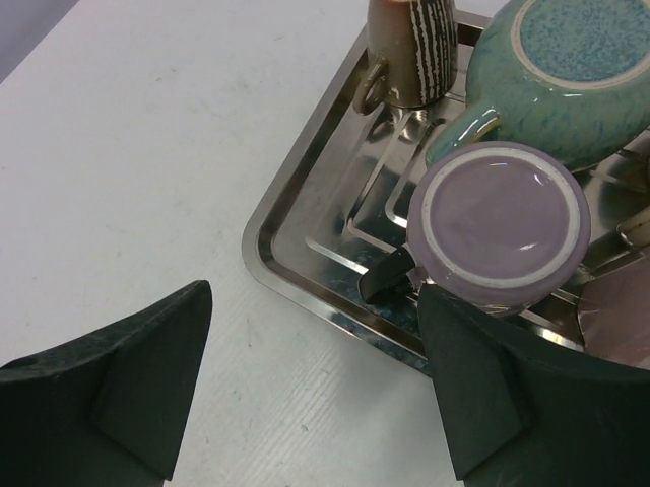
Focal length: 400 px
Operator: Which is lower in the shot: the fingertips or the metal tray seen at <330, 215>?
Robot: The fingertips.
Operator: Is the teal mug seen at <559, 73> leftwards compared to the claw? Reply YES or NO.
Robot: NO.
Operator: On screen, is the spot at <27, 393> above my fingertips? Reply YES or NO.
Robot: NO.
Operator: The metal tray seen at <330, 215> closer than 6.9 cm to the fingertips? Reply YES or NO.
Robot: NO.
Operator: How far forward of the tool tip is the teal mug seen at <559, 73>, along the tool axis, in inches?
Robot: About 4.4 in.
